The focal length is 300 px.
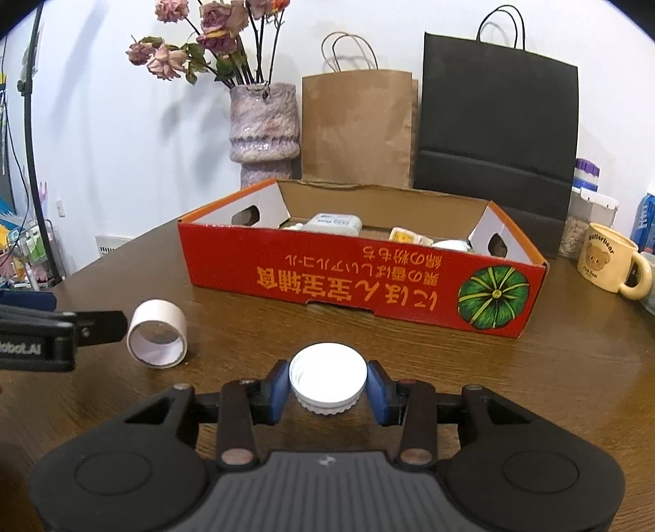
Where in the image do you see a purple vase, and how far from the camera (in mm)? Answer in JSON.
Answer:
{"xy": [264, 131], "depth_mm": 459}

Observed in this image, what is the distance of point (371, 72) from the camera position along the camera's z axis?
16.08 inches

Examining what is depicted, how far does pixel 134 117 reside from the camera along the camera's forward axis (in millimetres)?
657

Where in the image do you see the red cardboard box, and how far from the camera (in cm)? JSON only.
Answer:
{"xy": [360, 282], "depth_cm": 24.2}

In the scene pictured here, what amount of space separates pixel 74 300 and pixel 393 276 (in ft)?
1.183

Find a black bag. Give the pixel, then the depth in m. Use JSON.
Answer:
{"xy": [498, 123], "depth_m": 0.340}

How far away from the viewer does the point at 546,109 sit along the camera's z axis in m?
0.296

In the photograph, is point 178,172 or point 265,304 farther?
point 178,172

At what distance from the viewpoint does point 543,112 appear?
0.983ft

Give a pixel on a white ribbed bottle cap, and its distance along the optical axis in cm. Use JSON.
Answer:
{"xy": [328, 379], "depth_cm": 13.6}

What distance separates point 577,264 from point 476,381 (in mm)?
365

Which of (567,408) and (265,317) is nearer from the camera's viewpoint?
(567,408)

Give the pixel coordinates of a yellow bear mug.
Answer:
(610, 258)

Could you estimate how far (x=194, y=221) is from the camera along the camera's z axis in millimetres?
282

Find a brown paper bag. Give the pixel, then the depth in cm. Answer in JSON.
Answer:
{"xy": [358, 127], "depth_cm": 45.8}

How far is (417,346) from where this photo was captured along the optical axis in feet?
0.734

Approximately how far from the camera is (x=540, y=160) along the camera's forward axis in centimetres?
33.7

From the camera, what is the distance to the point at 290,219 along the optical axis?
47.3 cm

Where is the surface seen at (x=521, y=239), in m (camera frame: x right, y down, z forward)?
(0.185, -0.054, 0.248)

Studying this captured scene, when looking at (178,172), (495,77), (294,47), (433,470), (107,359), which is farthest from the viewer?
(178,172)

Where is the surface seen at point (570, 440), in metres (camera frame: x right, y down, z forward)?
(0.057, 0.035, 0.049)

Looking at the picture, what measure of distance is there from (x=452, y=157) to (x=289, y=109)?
0.961 ft

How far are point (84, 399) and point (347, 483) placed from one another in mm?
217
